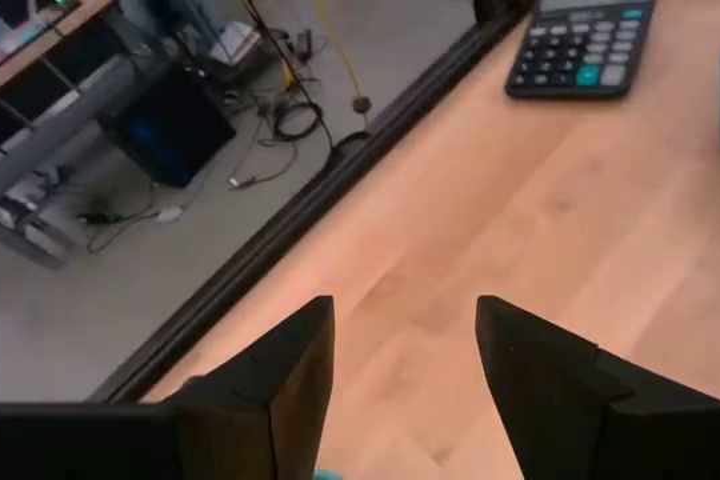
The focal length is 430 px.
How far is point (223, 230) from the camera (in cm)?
195.6
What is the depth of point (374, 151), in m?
0.474
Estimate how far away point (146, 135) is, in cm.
210.3
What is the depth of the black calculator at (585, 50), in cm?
39.8
